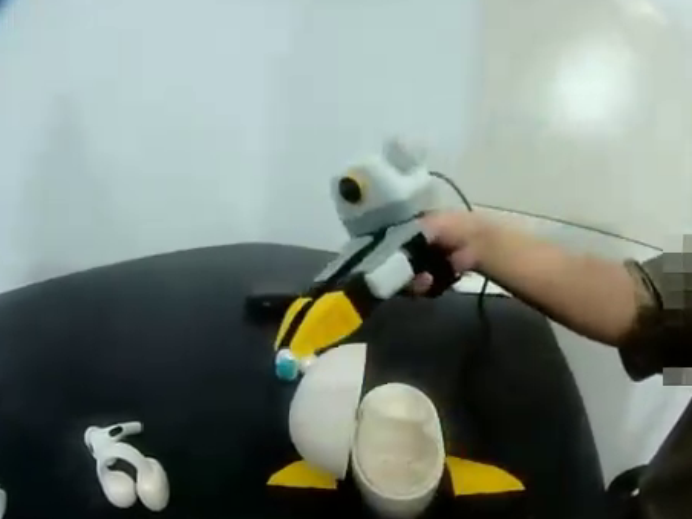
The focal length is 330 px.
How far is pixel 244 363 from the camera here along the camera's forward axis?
0.197 metres

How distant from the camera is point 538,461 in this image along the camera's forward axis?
10.9cm

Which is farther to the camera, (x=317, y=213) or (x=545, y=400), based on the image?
(x=317, y=213)

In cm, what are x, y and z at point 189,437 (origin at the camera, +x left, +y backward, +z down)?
(7.6, -12.0, 7.6)

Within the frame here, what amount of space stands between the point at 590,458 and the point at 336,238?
0.698m

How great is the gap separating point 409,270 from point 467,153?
50.1 centimetres

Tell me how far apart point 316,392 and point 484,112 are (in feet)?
2.208

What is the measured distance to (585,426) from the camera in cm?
13.1

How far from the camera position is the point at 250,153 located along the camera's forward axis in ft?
2.535

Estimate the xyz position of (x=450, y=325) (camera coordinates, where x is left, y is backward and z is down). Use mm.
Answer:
(-104, -305, 65)

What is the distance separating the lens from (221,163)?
70.5 cm

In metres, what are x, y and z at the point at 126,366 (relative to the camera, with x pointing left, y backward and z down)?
(0.150, -0.171, 0.062)

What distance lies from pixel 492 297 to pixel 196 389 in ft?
1.362

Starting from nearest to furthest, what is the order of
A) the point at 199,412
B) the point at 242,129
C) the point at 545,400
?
1. the point at 199,412
2. the point at 545,400
3. the point at 242,129

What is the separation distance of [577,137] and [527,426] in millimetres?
628

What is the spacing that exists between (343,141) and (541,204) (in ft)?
1.497

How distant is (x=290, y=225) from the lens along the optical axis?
2.693 ft

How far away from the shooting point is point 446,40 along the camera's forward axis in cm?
58.7

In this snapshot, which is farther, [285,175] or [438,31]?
[285,175]

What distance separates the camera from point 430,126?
63.9 cm

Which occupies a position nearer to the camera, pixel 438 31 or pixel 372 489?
pixel 372 489

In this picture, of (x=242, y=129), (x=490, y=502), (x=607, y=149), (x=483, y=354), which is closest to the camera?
(x=490, y=502)

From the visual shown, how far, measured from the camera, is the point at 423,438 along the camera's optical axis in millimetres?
88
